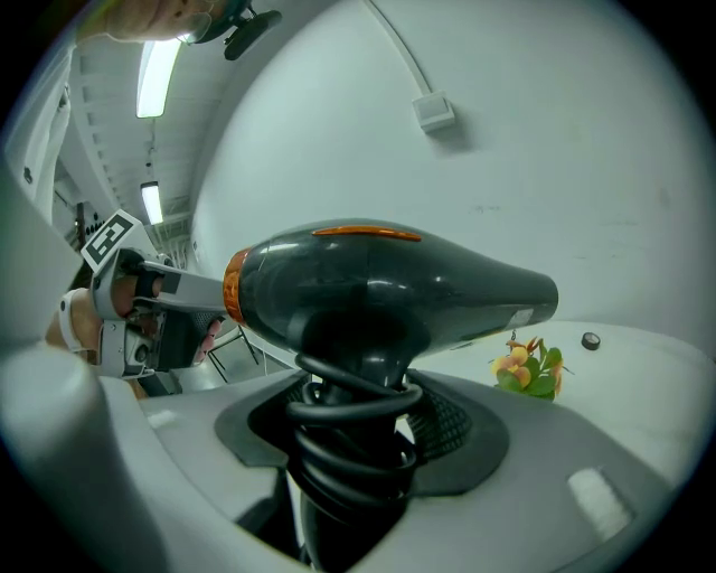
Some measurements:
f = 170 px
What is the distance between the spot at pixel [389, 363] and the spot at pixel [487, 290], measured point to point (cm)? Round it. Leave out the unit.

6

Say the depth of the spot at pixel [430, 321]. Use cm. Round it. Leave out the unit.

7

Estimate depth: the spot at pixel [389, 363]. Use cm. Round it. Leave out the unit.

8

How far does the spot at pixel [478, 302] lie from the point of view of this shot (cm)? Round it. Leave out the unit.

7

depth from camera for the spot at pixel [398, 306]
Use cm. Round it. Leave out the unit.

7

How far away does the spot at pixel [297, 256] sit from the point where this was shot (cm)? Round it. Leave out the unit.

7

